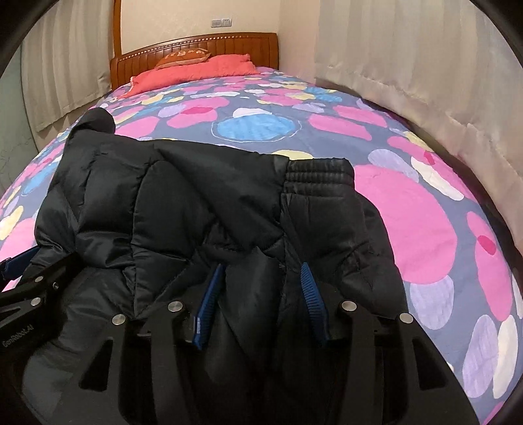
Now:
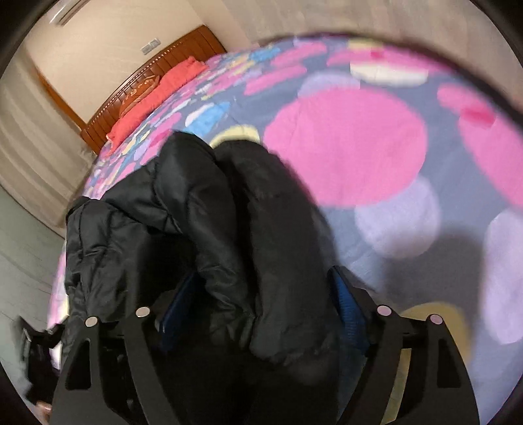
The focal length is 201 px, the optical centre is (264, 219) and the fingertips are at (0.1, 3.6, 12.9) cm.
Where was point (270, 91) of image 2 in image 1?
[340, 138]
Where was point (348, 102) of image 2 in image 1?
[409, 189]
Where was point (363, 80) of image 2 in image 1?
[421, 176]
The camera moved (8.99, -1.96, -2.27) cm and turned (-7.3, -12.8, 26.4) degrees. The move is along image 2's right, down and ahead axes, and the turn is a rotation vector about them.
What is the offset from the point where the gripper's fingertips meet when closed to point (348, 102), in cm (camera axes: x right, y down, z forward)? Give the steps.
Match in image 1: (409, 189)
Lens distortion: too large to triangulate
Estimated depth ≈ 16.7 cm
Right of the camera ≈ 8.6 cm
Down from the camera ≈ -12.0 cm
Offset = (right, down, depth) − fingertips = (8.6, -12.0, 16.7) − (0.1, 3.6, 12.9) = (8.5, -15.6, 3.8) cm
Would the fingertips close on that exact spot? no
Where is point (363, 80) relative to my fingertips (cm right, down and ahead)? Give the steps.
Match in image 1: (421, 176)
Lens distortion: too large to triangulate
Estimated depth ≈ 17.7 cm
Right of the camera ≈ 12.0 cm
Down from the camera ≈ -16.8 cm
Offset = (right, down, depth) − fingertips = (12.0, -16.8, 17.7) − (0.1, 3.6, 12.9) = (11.9, -20.4, 4.8) cm
Would the fingertips close on that exact spot? no
